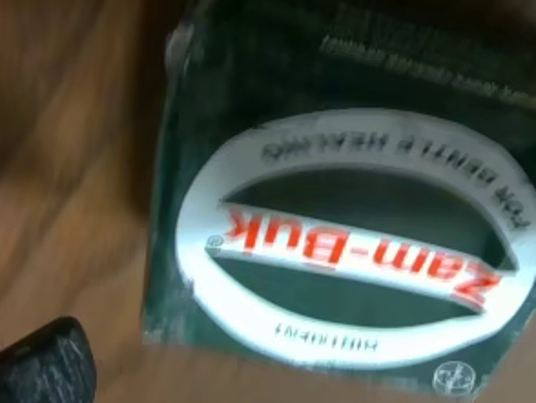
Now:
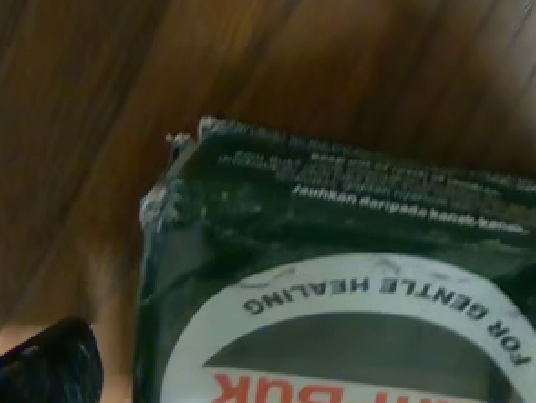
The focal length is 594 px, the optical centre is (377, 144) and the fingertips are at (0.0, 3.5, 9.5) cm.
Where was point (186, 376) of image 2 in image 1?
[202, 209]
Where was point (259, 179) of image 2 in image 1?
[289, 26]
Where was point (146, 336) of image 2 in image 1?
[168, 166]
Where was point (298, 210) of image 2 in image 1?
[325, 61]
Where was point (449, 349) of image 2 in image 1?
[454, 207]
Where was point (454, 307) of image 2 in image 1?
[466, 170]
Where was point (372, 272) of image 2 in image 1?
[393, 129]
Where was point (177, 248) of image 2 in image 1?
[202, 88]
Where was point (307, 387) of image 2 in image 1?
[315, 229]
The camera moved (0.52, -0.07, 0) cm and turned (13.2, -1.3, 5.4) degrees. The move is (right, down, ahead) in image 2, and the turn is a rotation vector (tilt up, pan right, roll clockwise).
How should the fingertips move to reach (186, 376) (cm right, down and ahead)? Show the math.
Same point in image 1: (202, 209)
Lens distortion: small
Corrected for the turn = (202, 209) rotated by (-13.2, 1.3, -5.4) degrees = (221, 369)
Parallax in x = 221 − 186 = 35 px
Pixels from centre = 221 − 377 = -156 px
Depth = (focal length × move right − pixels from centre × move ahead) / parallax = (594 × 0.52 − (-156) × 0) / 35 = (308.88 − 0) / 35 = 308.88 / 35 = 8.8 cm
Right of the camera = (x − centre x) × depth / focal length = (186 − 377) × 8.8 / 594 = -2.8 cm
Down from the camera = (y − centre y) × depth / focal length = (376 − 144) × 8.8 / 594 = 3.4 cm
Offset = (right, down, depth) − fingertips = (-2.8, 3.4, 8.8) − (0.0, 3.5, 9.5) = (-2.8, -0.1, -0.7) cm
Between the fingers? maybe
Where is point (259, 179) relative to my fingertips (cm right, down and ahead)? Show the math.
Same point in image 1: (289, 26)
Lens distortion: small
Corrected for the turn = (289, 26) rotated by (-13.2, 1.3, -5.4) degrees = (300, 172)
Parallax in x = 300 − 259 = 41 px
Pixels from centre = 300 − 377 = -77 px
Depth = (focal length × move right − pixels from centre × move ahead) / parallax = (594 × 0.52 − (-77) × 0) / 41 = (308.88 − 0) / 41 = 308.88 / 41 = 7.5 cm
Right of the camera = (x − centre x) × depth / focal length = (259 − 377) × 7.5 / 594 = -1.5 cm
Down from the camera = (y − centre y) × depth / focal length = (179 − 144) × 7.5 / 594 = 0.4 cm
Offset = (right, down, depth) − fingertips = (-1.5, 0.4, 7.5) − (0.0, 3.5, 9.5) = (-1.5, -3.1, -2.0) cm
Between the fingers? no
